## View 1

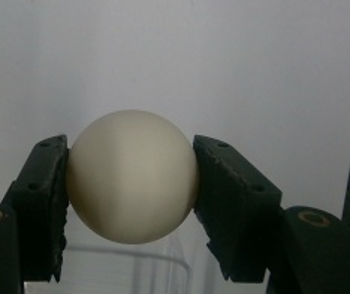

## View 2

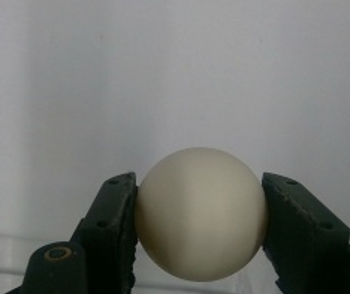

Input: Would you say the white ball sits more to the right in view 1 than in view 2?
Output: no
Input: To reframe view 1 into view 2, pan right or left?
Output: left
